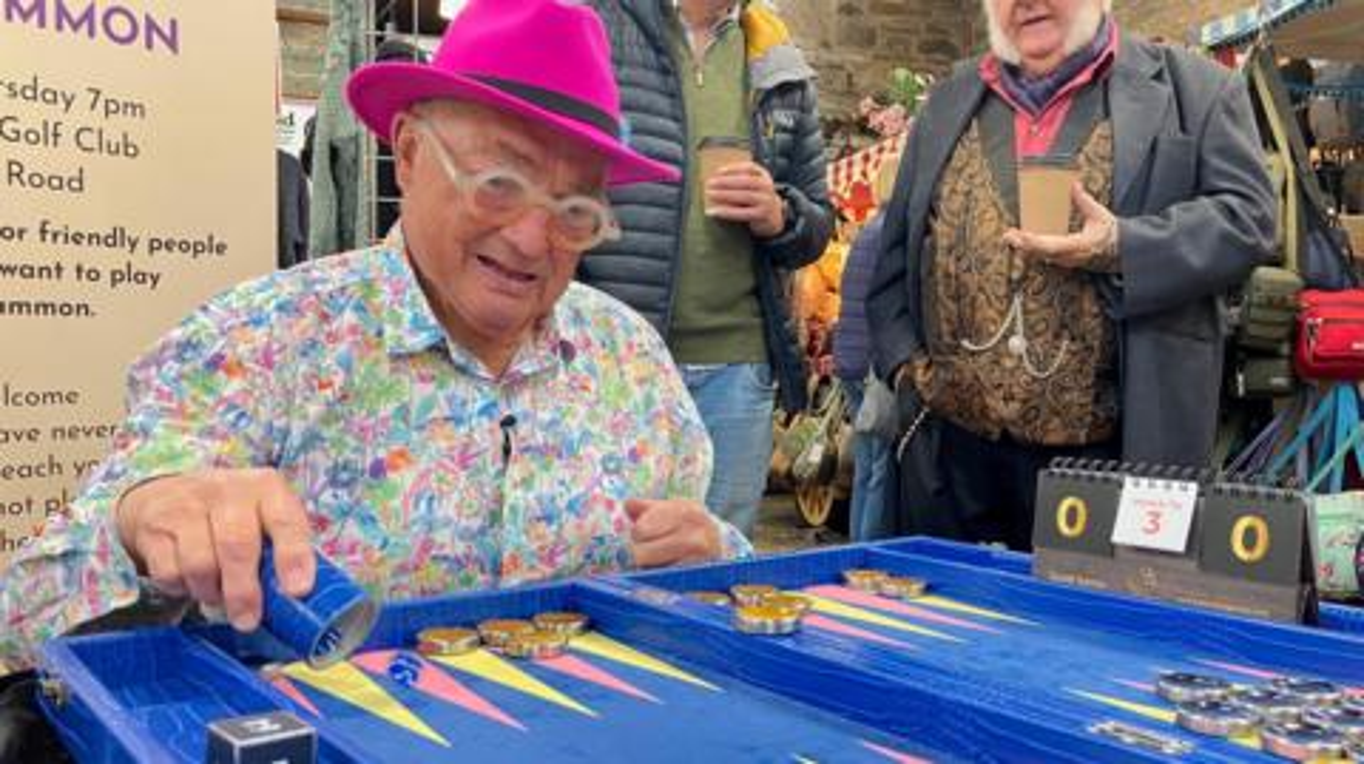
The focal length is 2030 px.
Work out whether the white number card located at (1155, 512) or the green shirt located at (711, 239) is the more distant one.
the green shirt
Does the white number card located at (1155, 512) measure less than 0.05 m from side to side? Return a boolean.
false
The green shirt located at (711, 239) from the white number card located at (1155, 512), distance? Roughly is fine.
~1.1 m
